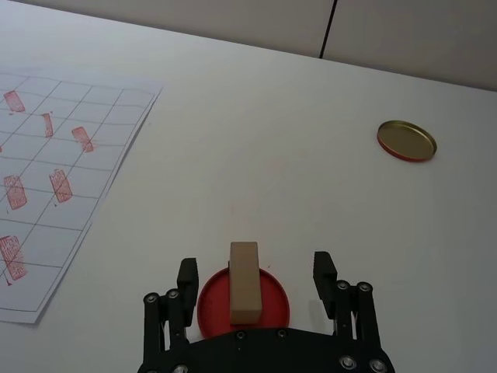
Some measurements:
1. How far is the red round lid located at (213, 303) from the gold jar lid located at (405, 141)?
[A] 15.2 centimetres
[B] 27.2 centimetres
[B]
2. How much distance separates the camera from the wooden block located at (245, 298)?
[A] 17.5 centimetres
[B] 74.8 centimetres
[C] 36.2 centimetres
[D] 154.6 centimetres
[A]
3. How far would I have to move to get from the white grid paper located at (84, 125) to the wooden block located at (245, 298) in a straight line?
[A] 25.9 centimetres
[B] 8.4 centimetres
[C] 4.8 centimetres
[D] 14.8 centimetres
[A]
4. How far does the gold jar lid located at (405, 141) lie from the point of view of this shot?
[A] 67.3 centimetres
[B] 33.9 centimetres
[B]
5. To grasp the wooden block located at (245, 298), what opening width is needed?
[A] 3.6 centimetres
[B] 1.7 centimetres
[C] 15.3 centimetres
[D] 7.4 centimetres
[B]
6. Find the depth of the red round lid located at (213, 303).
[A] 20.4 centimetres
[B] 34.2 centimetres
[A]
